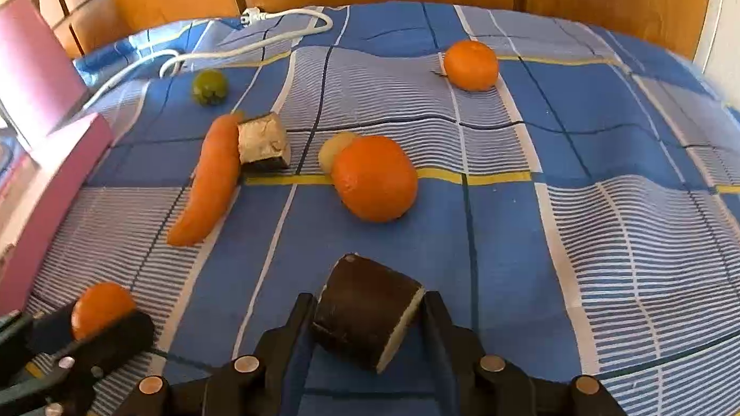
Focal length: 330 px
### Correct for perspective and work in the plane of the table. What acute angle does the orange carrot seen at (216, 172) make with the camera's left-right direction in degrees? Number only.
89

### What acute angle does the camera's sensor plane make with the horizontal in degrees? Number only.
39

